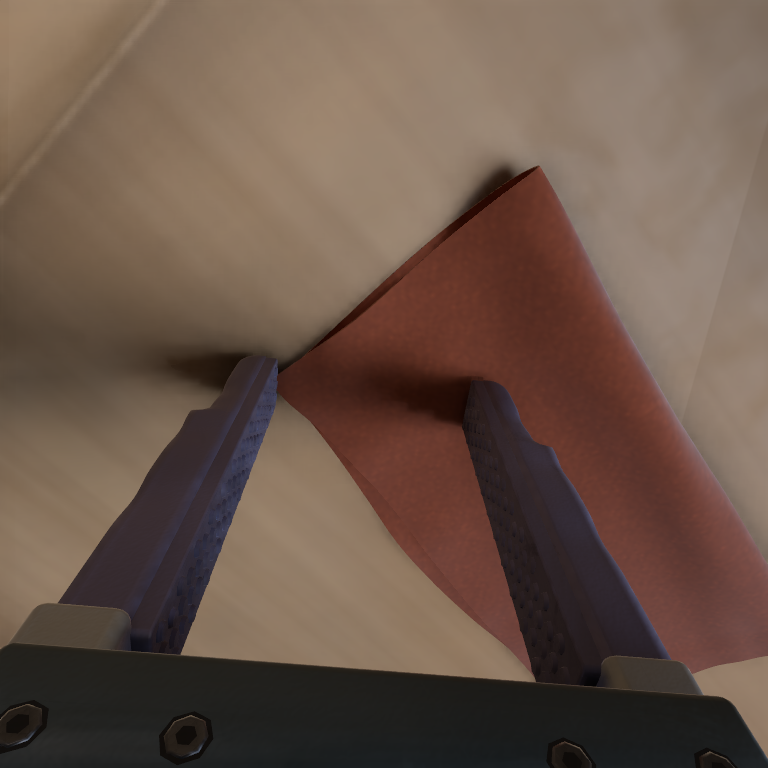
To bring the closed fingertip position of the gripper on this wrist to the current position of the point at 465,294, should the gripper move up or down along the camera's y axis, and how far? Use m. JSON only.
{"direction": "up", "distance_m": 0.029}

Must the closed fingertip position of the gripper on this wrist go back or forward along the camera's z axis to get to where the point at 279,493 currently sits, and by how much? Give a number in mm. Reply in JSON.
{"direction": "forward", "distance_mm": 19}

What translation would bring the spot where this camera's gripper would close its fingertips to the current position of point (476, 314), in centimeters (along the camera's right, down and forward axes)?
(3.1, -2.3, -1.0)

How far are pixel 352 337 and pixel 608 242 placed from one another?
3.03 inches

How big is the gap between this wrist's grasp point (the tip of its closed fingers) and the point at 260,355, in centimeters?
3.6

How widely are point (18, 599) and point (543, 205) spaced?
234 mm

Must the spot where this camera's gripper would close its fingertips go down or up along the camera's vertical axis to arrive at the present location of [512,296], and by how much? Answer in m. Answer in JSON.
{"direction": "up", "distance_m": 0.028}

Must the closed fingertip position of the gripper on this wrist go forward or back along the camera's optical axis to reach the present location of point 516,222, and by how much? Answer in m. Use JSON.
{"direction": "back", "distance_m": 0.027}

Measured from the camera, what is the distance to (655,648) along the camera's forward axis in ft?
0.260

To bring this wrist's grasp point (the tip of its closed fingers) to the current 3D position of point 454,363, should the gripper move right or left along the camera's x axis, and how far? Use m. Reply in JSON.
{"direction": "right", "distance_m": 0.025}

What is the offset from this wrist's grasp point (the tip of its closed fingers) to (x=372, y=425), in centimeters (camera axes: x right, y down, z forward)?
(0.0, 1.0, 0.5)

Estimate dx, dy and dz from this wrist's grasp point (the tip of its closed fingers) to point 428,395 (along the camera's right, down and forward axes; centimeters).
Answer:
(1.7, 0.1, 0.1)

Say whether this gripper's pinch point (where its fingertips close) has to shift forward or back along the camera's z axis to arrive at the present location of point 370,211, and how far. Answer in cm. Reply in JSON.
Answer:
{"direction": "back", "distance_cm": 2.0}

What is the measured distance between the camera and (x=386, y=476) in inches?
7.13

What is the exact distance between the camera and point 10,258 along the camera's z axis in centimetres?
15.5

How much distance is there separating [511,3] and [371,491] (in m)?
0.143

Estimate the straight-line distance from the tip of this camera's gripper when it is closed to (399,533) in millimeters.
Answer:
56

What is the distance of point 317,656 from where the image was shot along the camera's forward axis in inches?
8.66

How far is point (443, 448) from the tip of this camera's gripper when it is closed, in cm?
3.1

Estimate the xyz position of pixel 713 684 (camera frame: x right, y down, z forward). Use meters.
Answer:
(0.136, 0.124, 0.223)
